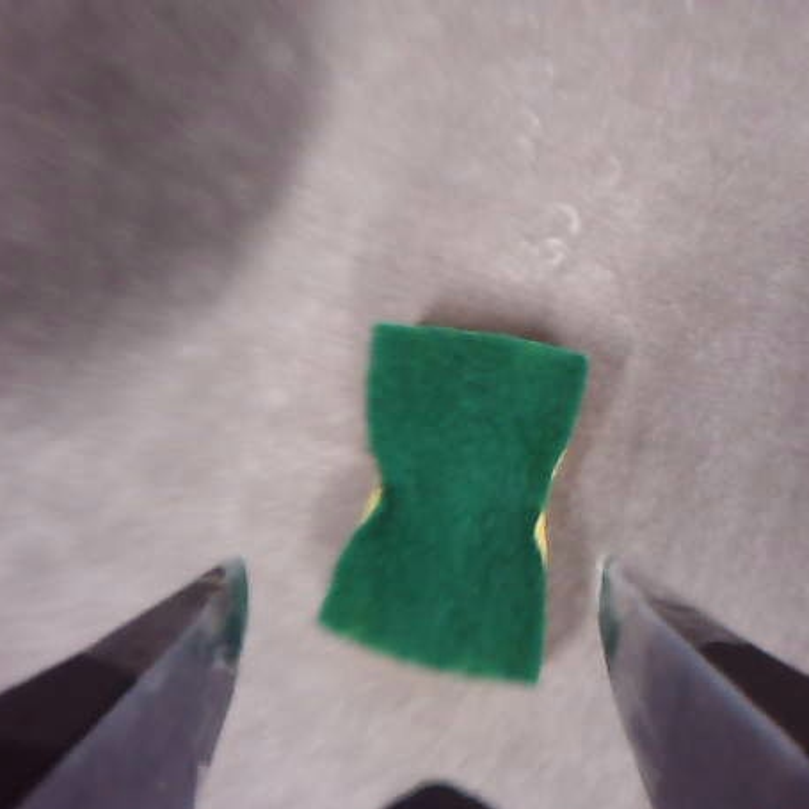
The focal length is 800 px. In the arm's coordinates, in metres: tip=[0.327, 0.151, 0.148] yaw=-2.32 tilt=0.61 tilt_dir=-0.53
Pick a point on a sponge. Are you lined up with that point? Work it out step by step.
Sponge: at (459, 498)
Spot straight below the gripper: (473, 589)
Gap right in the image ≈ -0.004 m
Gap up in the image ≈ 0.026 m
Image right, in the arm's axes = (cos(yaw), sin(yaw)) = (cos(-2.32), sin(-2.32)) = (-0.681, -0.732)
Image up, in the arm's axes = (-sin(yaw), cos(yaw)) = (0.732, -0.681)
Move = gap right * image right + gap up * image up = -0.004 * (-0.681, -0.732) + 0.026 * (0.732, -0.681) = (0.022, -0.015) m
Goal = tip + move = (0.327, 0.151) + (0.022, -0.015) = (0.349, 0.136) m
Length of the move = sqrt(0.022^2 + (-0.015)^2) = 0.027 m
Lined up (within 0.02 m)? 0.027 >= 0.02, so no
